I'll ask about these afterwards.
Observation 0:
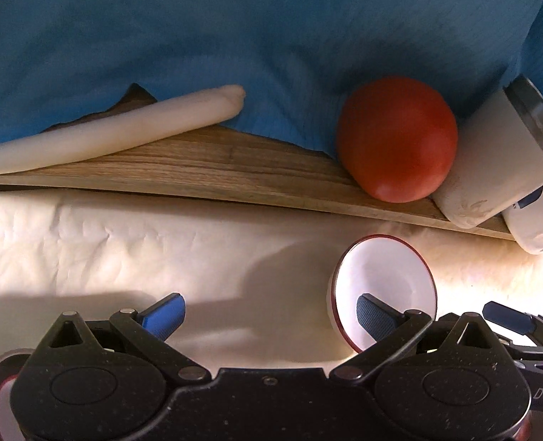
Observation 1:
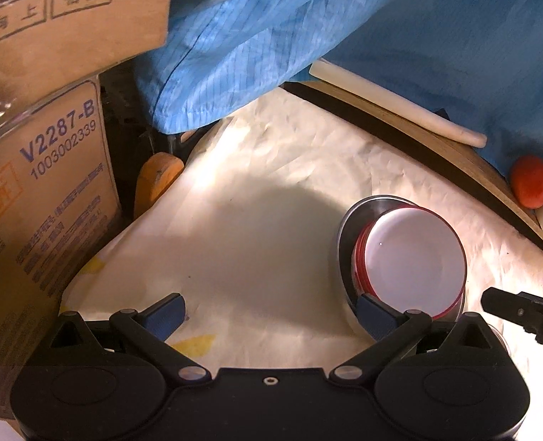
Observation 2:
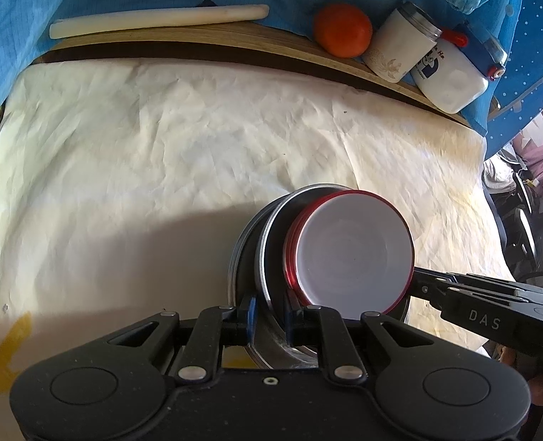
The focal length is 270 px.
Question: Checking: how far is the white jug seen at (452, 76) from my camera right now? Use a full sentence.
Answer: The white jug seen at (452, 76) sits 0.265 metres from the camera.

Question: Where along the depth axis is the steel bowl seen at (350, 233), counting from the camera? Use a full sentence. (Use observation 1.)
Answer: The steel bowl seen at (350, 233) sits 0.180 metres from the camera.

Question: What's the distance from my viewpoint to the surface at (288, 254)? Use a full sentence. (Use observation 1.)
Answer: The surface at (288, 254) appears at a camera distance of 0.212 metres.

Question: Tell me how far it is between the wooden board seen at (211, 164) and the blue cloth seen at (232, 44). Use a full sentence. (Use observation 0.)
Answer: Taking depth into account, the wooden board seen at (211, 164) and the blue cloth seen at (232, 44) are 0.079 metres apart.

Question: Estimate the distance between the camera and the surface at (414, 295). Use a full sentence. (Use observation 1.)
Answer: From the lens, the surface at (414, 295) is about 0.161 metres away.

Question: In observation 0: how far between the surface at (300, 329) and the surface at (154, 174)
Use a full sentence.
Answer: The actual distance between the surface at (300, 329) and the surface at (154, 174) is close to 0.132 metres.

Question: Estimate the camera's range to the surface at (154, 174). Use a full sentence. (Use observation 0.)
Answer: In camera coordinates, the surface at (154, 174) has a depth of 0.130 metres.

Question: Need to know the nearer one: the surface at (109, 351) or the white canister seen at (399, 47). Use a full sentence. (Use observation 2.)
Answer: Between the white canister seen at (399, 47) and the surface at (109, 351), the nearer to the camera turns out to be the surface at (109, 351).

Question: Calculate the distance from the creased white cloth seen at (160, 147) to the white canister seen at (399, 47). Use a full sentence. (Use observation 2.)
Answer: A string stretched from the creased white cloth seen at (160, 147) to the white canister seen at (399, 47) would measure 0.290 metres.

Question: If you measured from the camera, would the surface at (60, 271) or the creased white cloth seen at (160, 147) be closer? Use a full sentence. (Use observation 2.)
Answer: Of the surface at (60, 271) and the creased white cloth seen at (160, 147), the lower depth value goes to the surface at (60, 271).

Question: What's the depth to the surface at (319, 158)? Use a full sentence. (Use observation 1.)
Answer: Relative to the camera, the surface at (319, 158) sits at a depth of 0.279 metres.

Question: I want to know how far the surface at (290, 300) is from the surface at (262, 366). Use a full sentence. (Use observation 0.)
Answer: A straight line from the surface at (290, 300) to the surface at (262, 366) would be 0.048 metres long.

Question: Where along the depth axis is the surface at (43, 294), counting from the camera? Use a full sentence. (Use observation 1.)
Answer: The surface at (43, 294) appears at a camera distance of 0.115 metres.

